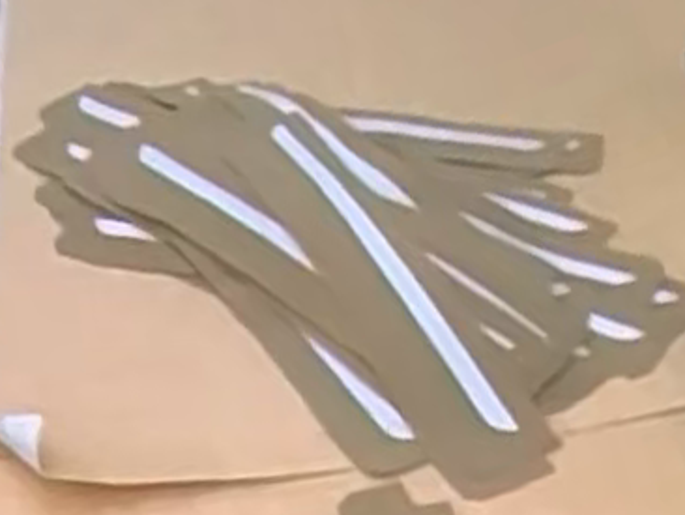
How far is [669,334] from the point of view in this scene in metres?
0.599

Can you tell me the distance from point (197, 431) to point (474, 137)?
244 millimetres

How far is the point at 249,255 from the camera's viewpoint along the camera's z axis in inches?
25.08

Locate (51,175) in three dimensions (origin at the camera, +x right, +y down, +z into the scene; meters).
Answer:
(-0.152, -0.043, 0.727)

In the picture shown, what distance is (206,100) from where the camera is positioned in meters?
0.750

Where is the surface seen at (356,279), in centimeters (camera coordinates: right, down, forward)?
(0.6, 1.0, 59.9)

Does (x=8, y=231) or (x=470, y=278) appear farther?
(x=8, y=231)

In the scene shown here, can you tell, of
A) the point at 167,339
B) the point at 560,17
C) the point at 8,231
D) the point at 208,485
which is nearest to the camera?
the point at 208,485

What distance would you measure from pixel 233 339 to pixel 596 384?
0.163 m

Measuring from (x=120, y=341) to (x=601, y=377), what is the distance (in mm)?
220

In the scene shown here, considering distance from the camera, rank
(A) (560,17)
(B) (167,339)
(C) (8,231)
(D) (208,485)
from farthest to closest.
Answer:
(A) (560,17), (C) (8,231), (B) (167,339), (D) (208,485)

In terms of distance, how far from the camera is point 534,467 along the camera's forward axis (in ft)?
1.800

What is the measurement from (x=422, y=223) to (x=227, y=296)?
0.314ft

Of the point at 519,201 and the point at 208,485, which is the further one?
the point at 519,201

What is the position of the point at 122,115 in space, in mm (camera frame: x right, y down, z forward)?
(-119, -77, 756)

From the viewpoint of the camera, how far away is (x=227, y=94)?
76.3cm

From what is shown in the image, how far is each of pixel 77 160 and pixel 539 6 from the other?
560mm

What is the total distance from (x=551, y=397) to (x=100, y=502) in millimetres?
187

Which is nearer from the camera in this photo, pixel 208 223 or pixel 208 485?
pixel 208 485

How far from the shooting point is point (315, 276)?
61.8 cm

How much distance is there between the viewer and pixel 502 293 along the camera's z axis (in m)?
0.601

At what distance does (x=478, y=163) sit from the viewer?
0.724m

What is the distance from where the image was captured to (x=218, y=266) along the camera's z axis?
64.2 centimetres
